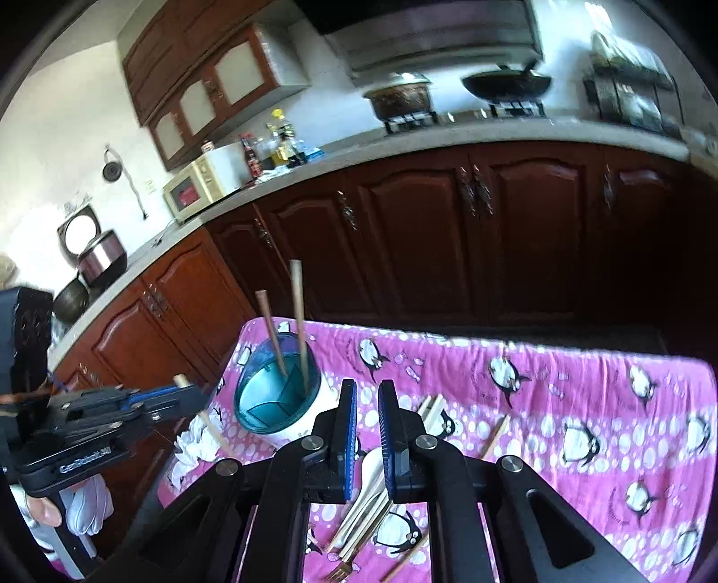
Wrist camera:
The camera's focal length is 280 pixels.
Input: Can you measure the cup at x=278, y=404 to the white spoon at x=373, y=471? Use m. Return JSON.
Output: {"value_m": 0.140}
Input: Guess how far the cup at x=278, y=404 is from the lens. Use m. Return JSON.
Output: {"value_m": 0.317}
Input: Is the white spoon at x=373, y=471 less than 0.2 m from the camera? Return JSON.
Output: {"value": false}
